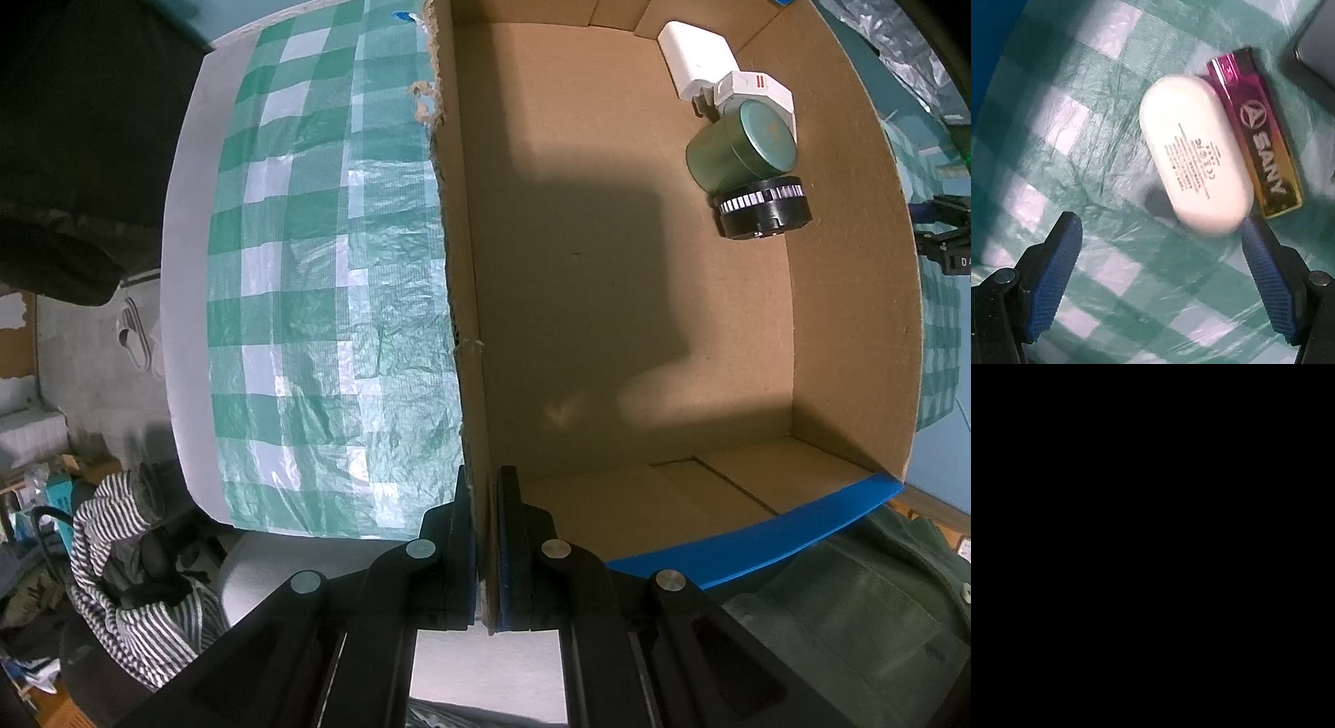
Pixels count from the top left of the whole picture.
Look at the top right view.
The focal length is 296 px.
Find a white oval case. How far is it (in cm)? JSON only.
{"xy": [1196, 159], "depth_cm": 12.1}
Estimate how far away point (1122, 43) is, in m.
0.148
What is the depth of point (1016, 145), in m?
0.169
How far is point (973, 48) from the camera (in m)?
0.139
